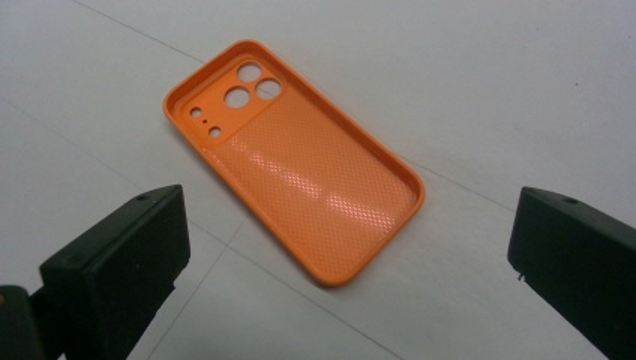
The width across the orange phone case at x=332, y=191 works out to 8 centimetres.
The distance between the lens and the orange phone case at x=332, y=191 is 18 centimetres.
